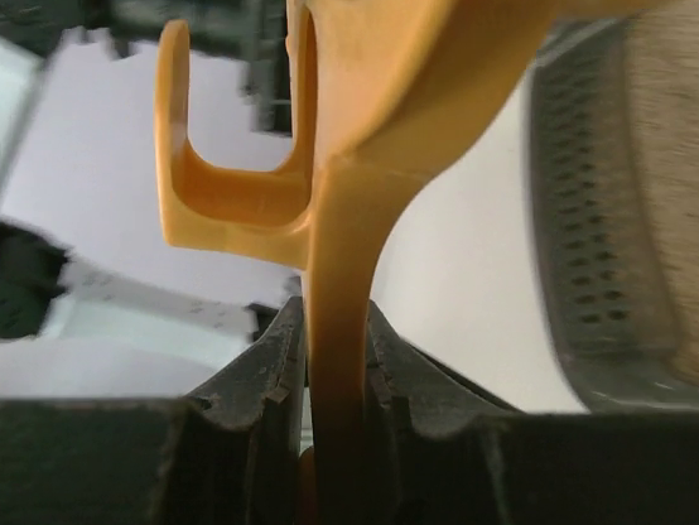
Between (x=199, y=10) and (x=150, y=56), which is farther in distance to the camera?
(x=150, y=56)

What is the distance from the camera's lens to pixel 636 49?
11.24 inches

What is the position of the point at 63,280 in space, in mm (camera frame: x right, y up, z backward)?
(-258, -17, -437)

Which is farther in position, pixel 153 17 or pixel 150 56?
pixel 150 56

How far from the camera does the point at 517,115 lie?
412 mm

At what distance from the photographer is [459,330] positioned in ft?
1.468

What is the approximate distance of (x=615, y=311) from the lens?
0.236 metres

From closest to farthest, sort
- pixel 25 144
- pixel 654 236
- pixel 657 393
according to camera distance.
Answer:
pixel 657 393 < pixel 654 236 < pixel 25 144

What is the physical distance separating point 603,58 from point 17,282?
45.1 centimetres

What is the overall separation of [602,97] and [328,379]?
0.242 m

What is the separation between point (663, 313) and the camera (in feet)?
0.717

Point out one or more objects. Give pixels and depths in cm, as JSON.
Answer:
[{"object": "yellow slotted scoop", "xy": [353, 239], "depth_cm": 7.8}]

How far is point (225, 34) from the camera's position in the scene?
32.5cm

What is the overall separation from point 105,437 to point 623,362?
0.235 m

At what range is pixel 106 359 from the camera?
2.621ft

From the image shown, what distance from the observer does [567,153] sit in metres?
0.272

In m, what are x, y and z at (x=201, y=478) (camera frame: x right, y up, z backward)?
(-0.011, -0.016, -0.036)
